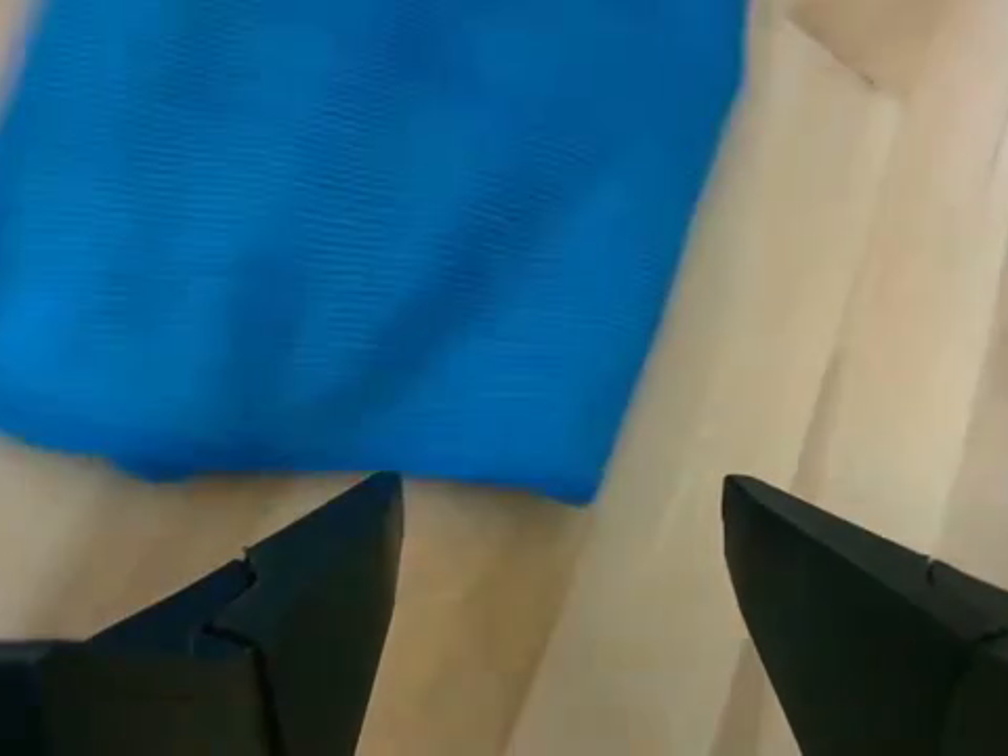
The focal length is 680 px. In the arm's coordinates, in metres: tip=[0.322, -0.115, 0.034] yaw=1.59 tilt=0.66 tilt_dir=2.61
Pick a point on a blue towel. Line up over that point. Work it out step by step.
Blue towel: pixel (311, 263)
Spot straight below the gripper: (499, 506)
Offset right in the image ≈ -0.039 m
Offset up in the image ≈ 0.044 m
Image right, in the arm's axes = (cos(yaw), sin(yaw)) = (cos(1.59), sin(1.59)) = (-0.019, 1.000)
Image up, in the arm's axes = (-sin(yaw), cos(yaw)) = (-1.000, -0.019)
Move = offset right × image right + offset up × image up = -0.039 × (-0.019, 1.000) + 0.044 × (-1.000, -0.019) = (-0.043, -0.040) m
Goal = tip + move = (0.322, -0.115) + (-0.043, -0.040) = (0.279, -0.155) m
Distance to move = √((-0.043)² + (-0.040)²) = 0.059 m
Lined up to begin with (within 0.02 m)? 0.059 ≥ 0.02, so no
